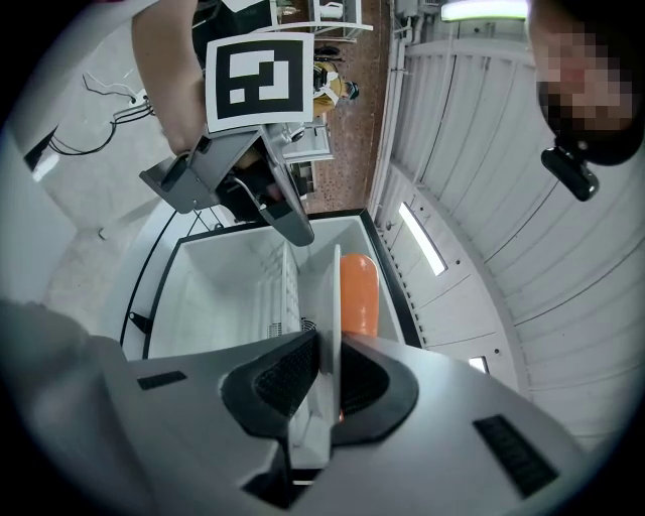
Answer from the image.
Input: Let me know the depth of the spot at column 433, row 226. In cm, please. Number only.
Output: 191.2
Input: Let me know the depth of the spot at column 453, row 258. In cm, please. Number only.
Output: 163.7
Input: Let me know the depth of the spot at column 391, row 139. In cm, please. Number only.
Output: 196.0
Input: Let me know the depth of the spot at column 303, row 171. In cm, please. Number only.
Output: 261.3
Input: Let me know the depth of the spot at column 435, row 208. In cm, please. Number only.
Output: 164.4
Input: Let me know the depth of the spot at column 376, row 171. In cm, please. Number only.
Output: 260.5
